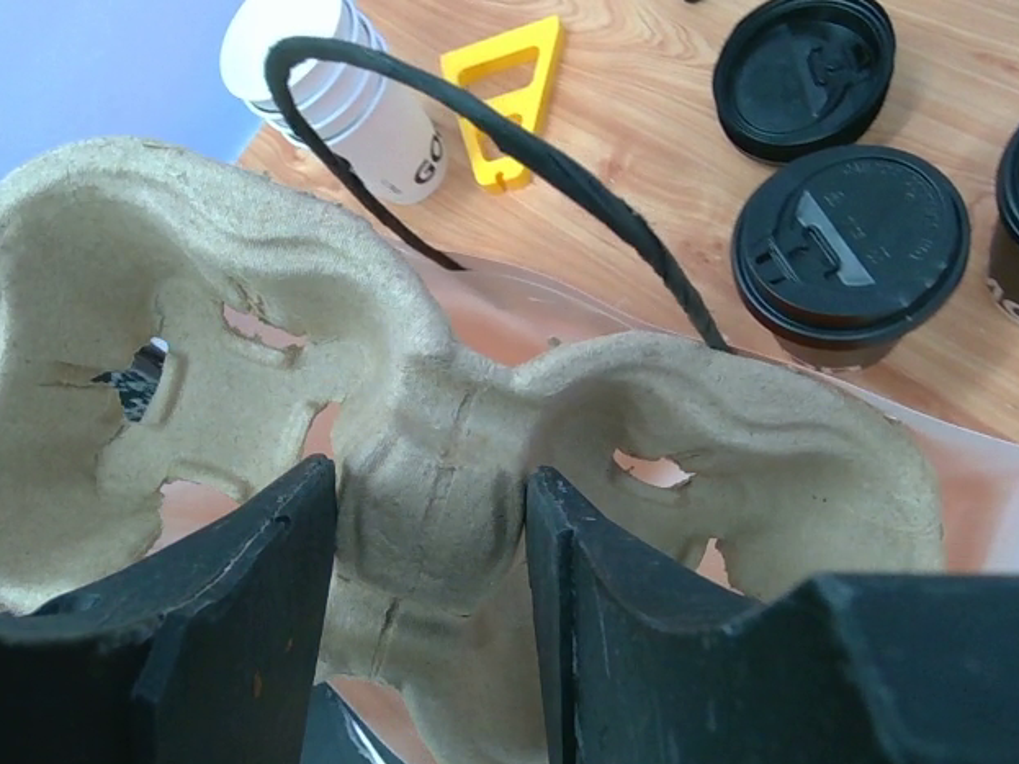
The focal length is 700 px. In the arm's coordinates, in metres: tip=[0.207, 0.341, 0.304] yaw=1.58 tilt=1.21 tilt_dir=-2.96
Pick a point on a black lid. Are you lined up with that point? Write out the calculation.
Black lid: pixel (803, 66)
Spot straight below the gripper: (429, 473)
Gap right in the image ≈ 0.105 m
Gap up in the image ≈ 0.265 m
Image right, in the arm's axes = (cos(yaw), sin(yaw)) = (cos(1.58), sin(1.58)) = (-0.009, 1.000)
Image up, in the arm's axes = (-sin(yaw), cos(yaw)) = (-1.000, -0.009)
Move = gap right × image right + gap up × image up = 0.105 × (-0.009, 1.000) + 0.265 × (-1.000, -0.009) = (-0.266, 0.103) m
Goal = tip + move = (0.207, 0.341) + (-0.266, 0.103) = (-0.059, 0.444) m
Distance to move = √((-0.266)² + 0.103²) = 0.285 m
Lined up (within 0.02 m)? 0.285 ≥ 0.02, so no
